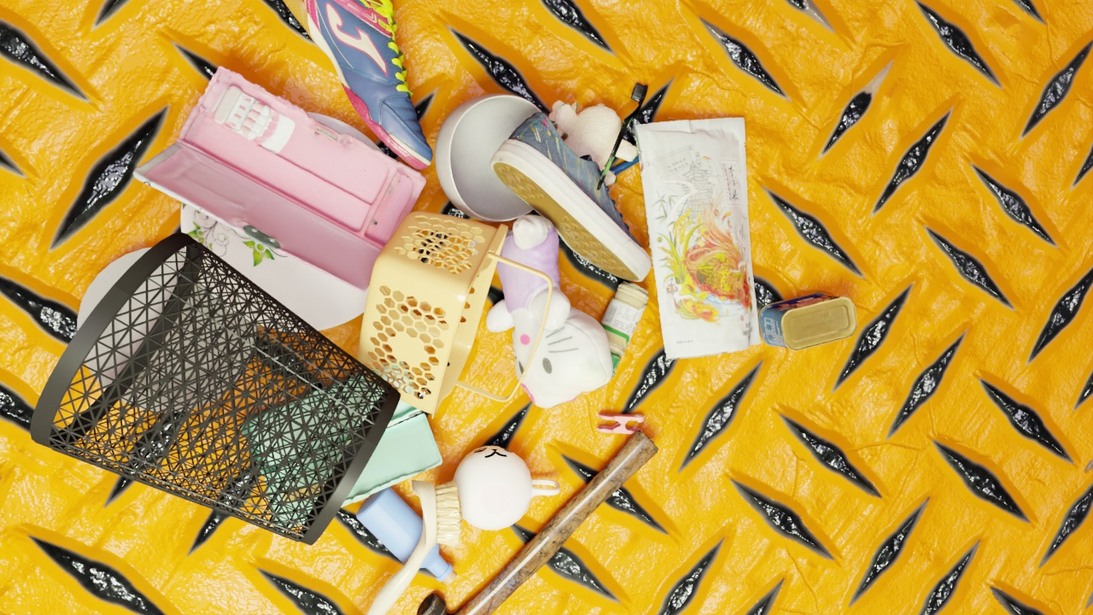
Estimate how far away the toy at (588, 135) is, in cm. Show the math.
Edge pixels: (556, 100), (604, 167)
True size ~ 9.1 cm
Size in pixels = sqrt((604 - 556)**2 + (167 - 100)**2) = 82 px
Focal length ~ 780 px
Depth = focal length * true size / size in pixels = 780 * 9.1 / 82 = 86.6 cm
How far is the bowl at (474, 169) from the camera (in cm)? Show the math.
Edge pixels: (488, 94), (488, 221)
True size ~ 13.6 cm
Size in pixels = 221 - 94 = 127 px
Depth = focal length * true size / size in pixels = 780 * 13.6 / 127 = 83.5 cm
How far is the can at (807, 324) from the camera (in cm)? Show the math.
Edge pixels: (760, 332), (855, 310)
True size ~ 11.6 cm
Size in pixels = sqrt((855 - 760)**2 + (332 - 310)**2) = 98 px
Depth = focal length * true size / size in pixels = 780 * 11.6 / 98 = 92.3 cm
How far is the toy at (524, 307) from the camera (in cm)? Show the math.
Edge pixels: (514, 221), (595, 390)
True size ~ 20.3 cm
Size in pixels = sqrt((595 - 514)**2 + (390 - 221)**2) = 187 px
Depth = focal length * true size / size in pixels = 780 * 20.3 / 187 = 84.7 cm
